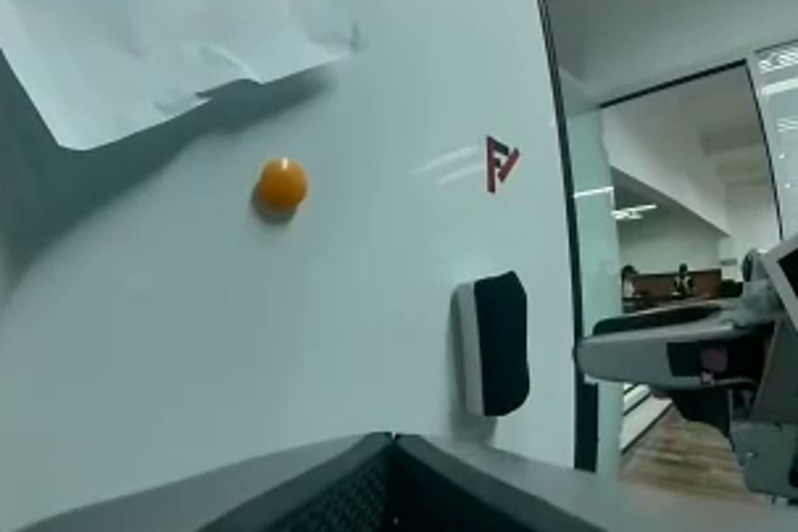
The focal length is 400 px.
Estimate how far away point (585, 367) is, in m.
0.226
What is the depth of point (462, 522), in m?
0.076
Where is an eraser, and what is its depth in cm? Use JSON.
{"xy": [491, 343], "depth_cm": 30.0}
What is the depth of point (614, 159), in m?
2.427
